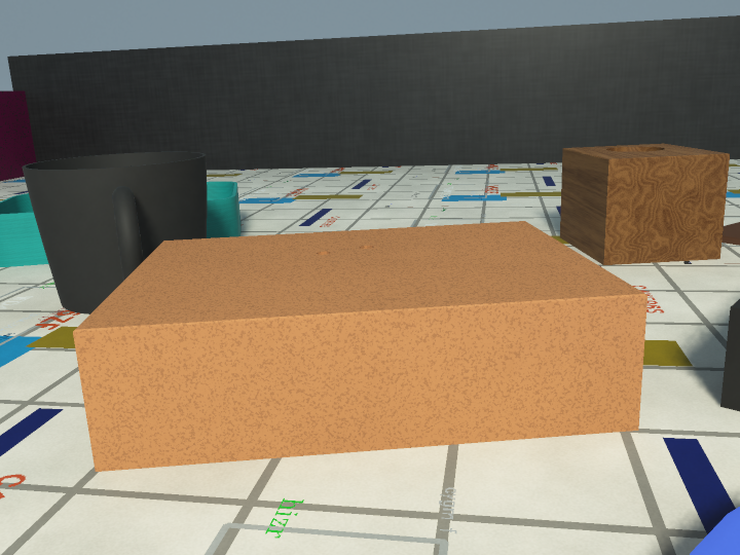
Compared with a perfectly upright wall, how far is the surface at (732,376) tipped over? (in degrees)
0°

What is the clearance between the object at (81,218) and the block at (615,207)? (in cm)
23.0 cm

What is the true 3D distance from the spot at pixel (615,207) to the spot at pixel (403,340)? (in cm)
25.1 cm

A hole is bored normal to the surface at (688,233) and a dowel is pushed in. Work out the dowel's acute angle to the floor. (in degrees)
0°

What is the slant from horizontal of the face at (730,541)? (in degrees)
15°

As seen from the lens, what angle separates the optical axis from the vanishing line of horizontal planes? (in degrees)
15°

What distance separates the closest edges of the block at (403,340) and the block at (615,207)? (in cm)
10.5 cm

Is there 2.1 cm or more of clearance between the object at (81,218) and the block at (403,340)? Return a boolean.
false

